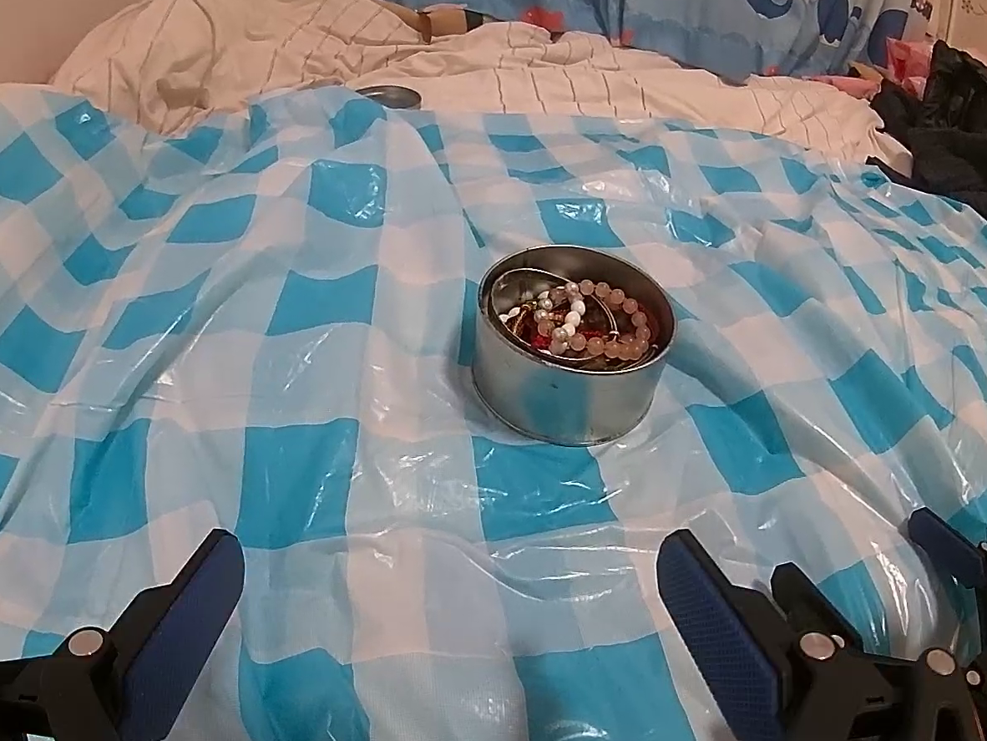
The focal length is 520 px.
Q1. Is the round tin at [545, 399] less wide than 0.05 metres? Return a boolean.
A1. False

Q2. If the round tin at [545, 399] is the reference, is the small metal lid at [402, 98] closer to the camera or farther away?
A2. Farther.

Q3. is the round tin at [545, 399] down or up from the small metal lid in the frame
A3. Down.

